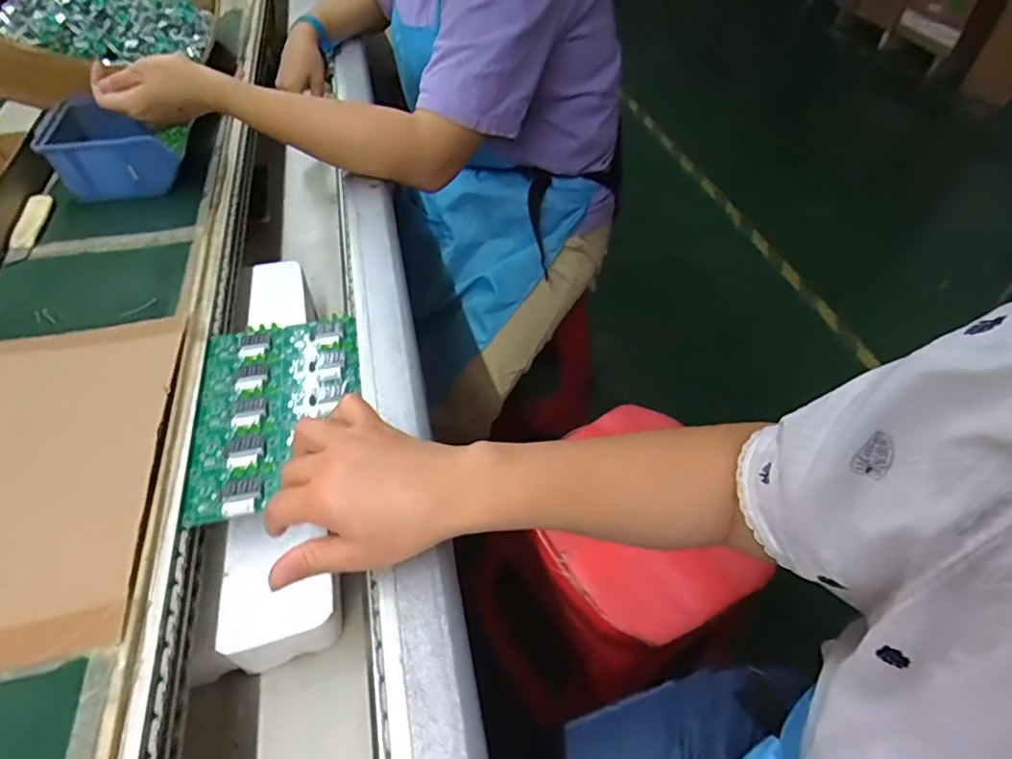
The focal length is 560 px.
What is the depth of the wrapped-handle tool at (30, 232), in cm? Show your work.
Edges: (46, 193), (10, 263)
Actual size across the line of sight ≈ 8.1 cm
Size in the image = √((46 - 10)² + (263 - 193)²) = 79 px
Distance = focal length × actual size / size in the image = 560 × 8.1 / 79 = 57.4 cm
